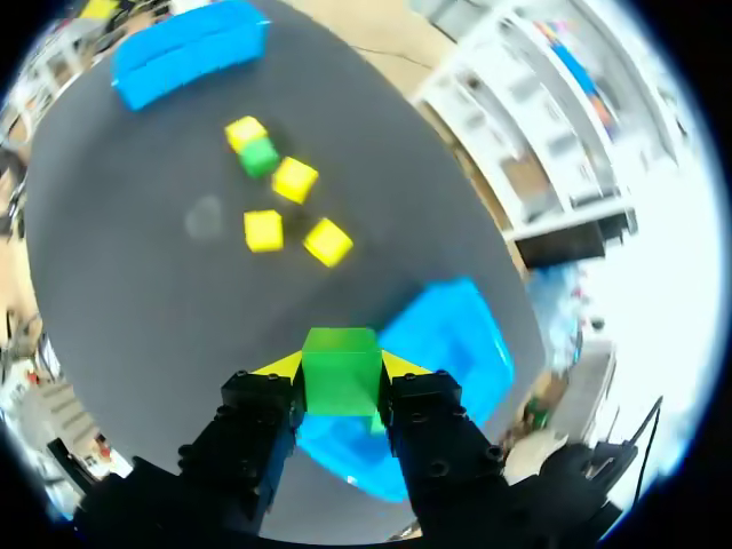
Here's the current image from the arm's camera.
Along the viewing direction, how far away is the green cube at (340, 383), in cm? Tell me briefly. Roughly 9.2 cm.
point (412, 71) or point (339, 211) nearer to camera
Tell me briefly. Looks like point (339, 211).
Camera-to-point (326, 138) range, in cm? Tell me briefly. It's about 27.0 cm away.
